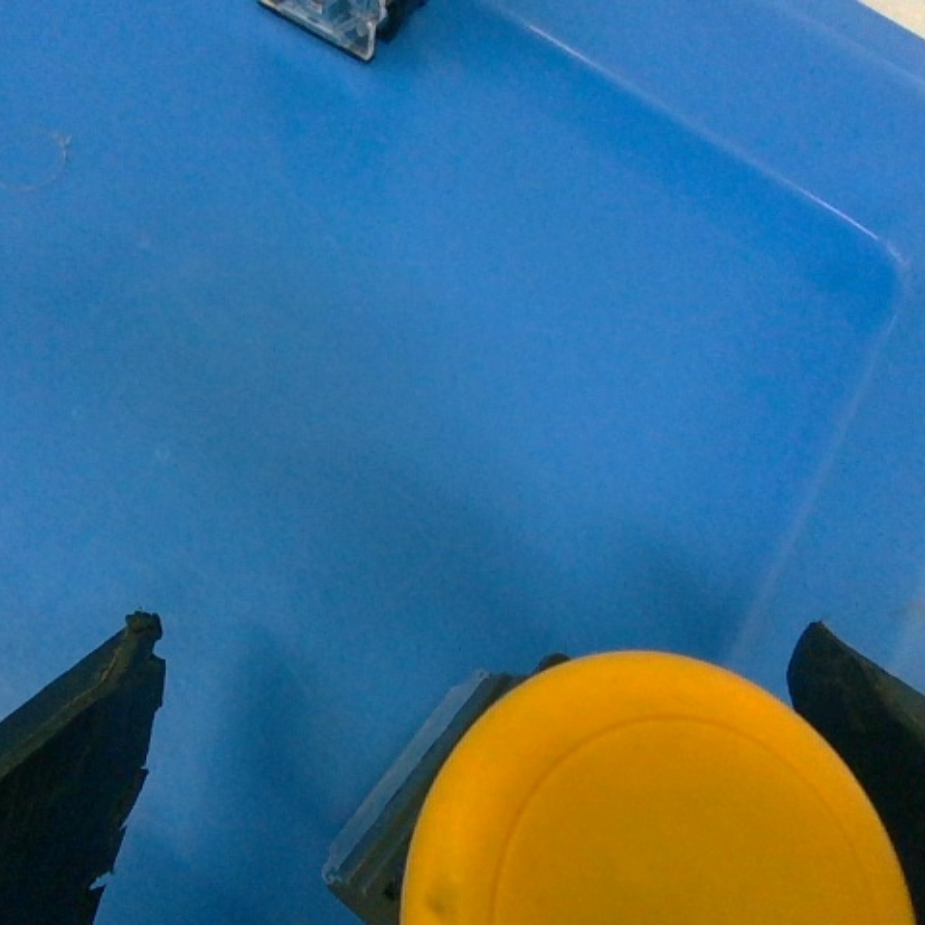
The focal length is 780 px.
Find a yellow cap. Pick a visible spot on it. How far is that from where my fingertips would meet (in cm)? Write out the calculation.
Where the fingertips would meet: at (474, 655), depth: about 10.1 cm
Yellow cap: at (663, 806), depth: about 6.1 cm
Forward = object depth - fingertip depth = 6.1 - 10.1 = -4.0 cm
Right of the fingertips: about 1.1 cm
Down from the fingertips: about 0.3 cm
Straight-line distance = sqrt(forward^2 + right^2 + down^2) = sqrt((-4.0)^2 + 1.1^2 + 0.3^2) = 4.2 cm
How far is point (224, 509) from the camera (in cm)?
13.6
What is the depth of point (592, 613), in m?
0.139
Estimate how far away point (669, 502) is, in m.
0.149
